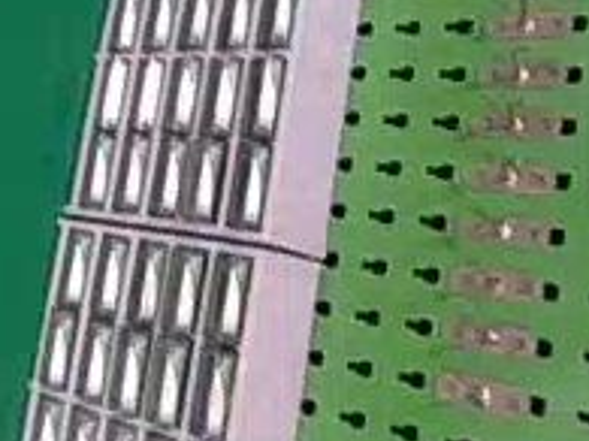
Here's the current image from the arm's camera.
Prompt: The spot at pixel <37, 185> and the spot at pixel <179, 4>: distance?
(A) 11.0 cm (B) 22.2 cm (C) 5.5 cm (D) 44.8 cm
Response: B

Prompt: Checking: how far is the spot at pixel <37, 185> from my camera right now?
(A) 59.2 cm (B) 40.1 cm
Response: A

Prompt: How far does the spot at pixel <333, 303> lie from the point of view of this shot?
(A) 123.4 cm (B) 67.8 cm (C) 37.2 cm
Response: B

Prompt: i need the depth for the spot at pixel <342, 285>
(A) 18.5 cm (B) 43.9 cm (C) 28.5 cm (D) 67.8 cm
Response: D

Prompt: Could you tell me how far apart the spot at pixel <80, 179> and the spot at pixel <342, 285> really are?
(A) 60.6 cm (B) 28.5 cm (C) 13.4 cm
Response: B

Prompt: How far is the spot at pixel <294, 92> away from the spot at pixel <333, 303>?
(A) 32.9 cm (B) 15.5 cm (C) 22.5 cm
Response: C

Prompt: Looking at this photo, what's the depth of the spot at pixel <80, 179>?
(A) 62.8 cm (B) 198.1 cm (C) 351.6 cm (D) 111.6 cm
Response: A

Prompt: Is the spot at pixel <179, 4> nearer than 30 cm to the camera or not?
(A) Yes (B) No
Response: B

